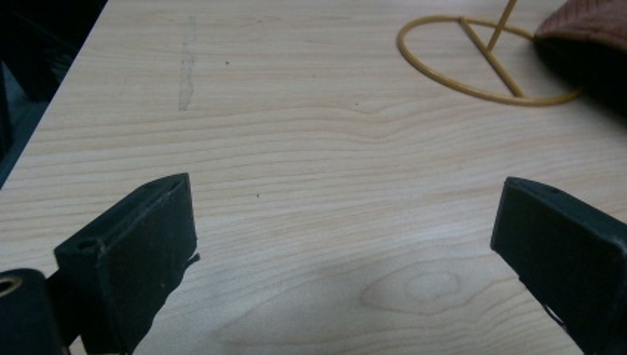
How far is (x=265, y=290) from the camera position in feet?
0.422

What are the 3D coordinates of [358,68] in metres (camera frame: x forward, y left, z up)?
(0.257, -0.036, 0.087)

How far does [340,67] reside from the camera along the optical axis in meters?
0.256

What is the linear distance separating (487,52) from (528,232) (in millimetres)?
259

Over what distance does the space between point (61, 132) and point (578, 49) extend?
43.3 cm

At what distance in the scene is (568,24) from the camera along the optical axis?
265 millimetres

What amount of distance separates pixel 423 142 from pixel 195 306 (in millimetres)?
154

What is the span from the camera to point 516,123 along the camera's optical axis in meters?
0.220

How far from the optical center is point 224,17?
30.7 cm

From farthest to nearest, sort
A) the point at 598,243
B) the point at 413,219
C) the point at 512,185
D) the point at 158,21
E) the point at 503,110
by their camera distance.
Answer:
the point at 158,21
the point at 503,110
the point at 413,219
the point at 512,185
the point at 598,243

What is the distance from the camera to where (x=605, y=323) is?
0.199 ft

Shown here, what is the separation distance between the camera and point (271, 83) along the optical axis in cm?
23.2

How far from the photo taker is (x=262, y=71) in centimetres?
24.3

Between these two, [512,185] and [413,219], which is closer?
[512,185]

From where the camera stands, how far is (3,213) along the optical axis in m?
0.144

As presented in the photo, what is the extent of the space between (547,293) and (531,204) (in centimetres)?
2.1

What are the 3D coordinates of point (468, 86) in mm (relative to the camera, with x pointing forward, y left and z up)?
(240, -116, 69)

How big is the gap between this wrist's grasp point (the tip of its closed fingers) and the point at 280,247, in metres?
0.044

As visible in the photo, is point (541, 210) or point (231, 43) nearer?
point (541, 210)

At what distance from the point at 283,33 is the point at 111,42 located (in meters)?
0.142

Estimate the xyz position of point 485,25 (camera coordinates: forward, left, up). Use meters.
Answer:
(0.336, -0.182, 0.161)

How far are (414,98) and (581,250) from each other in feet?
0.601

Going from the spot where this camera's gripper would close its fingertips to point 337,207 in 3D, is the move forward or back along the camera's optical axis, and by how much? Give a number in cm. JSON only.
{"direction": "forward", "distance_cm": 4.6}

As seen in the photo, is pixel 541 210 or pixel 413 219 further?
pixel 413 219

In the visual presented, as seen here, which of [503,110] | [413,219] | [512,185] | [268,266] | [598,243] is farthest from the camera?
[503,110]

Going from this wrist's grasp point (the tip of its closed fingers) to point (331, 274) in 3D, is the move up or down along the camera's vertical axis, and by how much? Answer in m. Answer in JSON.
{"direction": "down", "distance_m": 0.033}

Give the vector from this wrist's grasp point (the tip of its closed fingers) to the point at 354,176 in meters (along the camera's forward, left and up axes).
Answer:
(0.062, -0.012, 0.008)
